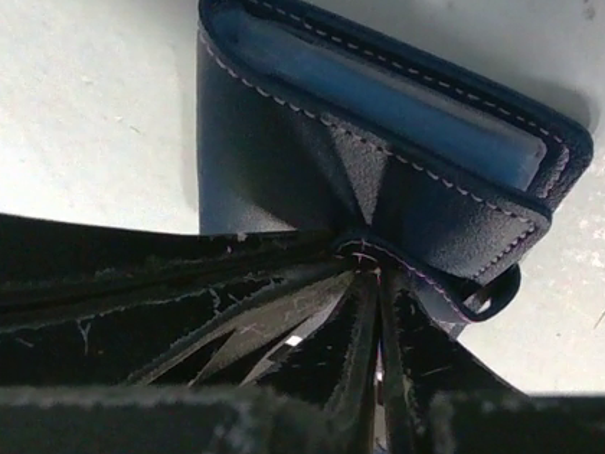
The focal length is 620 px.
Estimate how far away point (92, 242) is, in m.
0.102
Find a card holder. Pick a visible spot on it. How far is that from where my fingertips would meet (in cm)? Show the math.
Where the fingertips would meet: at (378, 282), depth ≈ 14.9 cm
Card holder: at (365, 141), depth ≈ 11.7 cm
Forward = object depth - fingertip depth = 11.7 - 14.9 = -3.2 cm
Right of the fingertips ≈ -0.2 cm
Down from the fingertips ≈ -3.0 cm
Total distance = √(forward² + right² + down²) = √((-3.2)² + (-0.2)² + (-3.0)²) = 4.4 cm
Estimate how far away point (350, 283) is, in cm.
13.4
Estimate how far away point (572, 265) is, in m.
0.143
